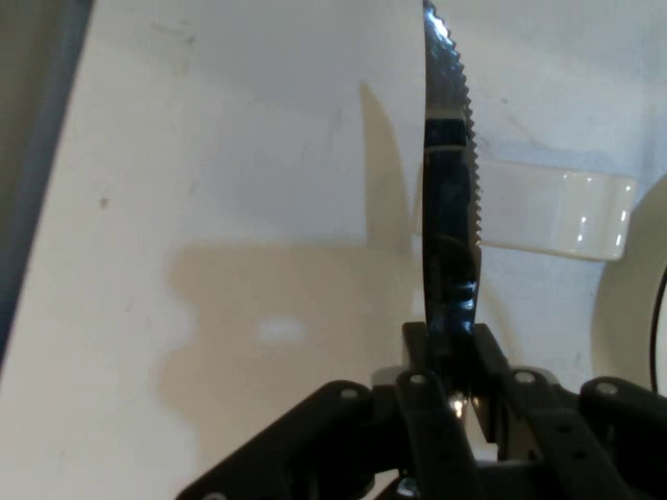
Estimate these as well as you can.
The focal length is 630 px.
How far into the scene is the knife at (448, 208), counting from the camera? -> Roughly 0.168m
how far apart pixel (183, 298) and pixel (581, 324) -> Roughly 0.162m
Estimate the camera's range to pixel (335, 19). -> Roughly 0.255m
From the camera, how far is pixel (183, 298)? -> Roughly 0.269m
Next, the distance between the knife at (448, 208) and pixel (335, 19). -> Roughly 0.123m
What's the depth to pixel (615, 293)? -> Roughly 0.246m
What depth does the camera see pixel (117, 256) at? -> Roughly 0.271m
Is pixel (581, 324) out past 0.3m from the camera? Return a boolean. -> False
